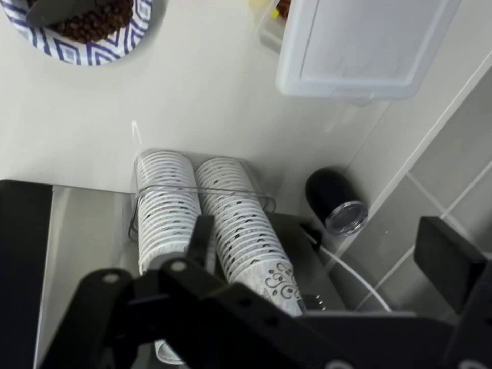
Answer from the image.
width of the black tumbler seen at [337, 206]: 77 millimetres
the black tumbler seen at [337, 206] tip-to-tip length: 131 millimetres
